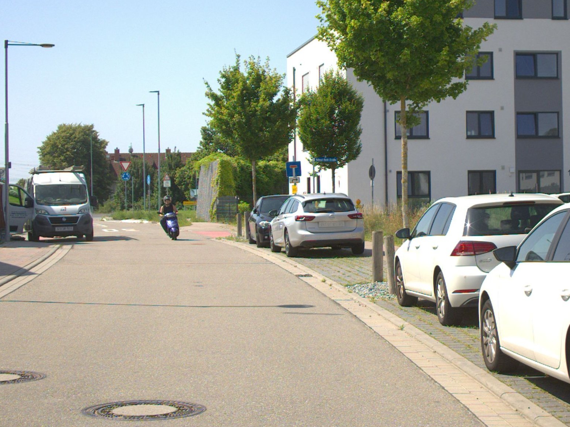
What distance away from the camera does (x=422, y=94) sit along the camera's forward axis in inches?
750

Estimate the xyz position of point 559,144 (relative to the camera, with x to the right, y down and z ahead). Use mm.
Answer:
(13303, -3303, 61047)

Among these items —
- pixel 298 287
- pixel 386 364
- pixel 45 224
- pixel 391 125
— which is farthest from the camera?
pixel 391 125

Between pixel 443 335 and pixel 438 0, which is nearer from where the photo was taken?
pixel 443 335

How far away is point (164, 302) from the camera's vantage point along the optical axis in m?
17.8

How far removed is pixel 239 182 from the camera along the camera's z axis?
74894mm

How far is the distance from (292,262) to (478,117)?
34.0 meters

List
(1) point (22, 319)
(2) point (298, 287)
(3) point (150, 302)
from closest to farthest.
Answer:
(1) point (22, 319) → (3) point (150, 302) → (2) point (298, 287)

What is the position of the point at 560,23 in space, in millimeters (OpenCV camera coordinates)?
(13345, -9149, 60995)

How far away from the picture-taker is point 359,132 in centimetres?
4978

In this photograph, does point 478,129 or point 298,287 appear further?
point 478,129

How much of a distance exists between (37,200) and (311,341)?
31.5m

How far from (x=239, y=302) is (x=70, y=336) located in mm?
4896

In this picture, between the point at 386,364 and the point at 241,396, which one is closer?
the point at 241,396

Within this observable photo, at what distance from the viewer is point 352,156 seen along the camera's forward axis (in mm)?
50524

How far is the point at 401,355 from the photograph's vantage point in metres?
11.9

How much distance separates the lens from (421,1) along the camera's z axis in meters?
18.6

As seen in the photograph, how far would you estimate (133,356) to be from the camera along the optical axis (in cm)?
1180

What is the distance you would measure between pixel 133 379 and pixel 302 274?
46.1 feet

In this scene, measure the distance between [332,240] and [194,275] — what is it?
19.1 feet

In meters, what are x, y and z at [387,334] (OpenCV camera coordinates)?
(1.13, 1.32, 13.86)

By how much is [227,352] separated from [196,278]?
10889 millimetres

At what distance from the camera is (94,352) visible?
1222 cm
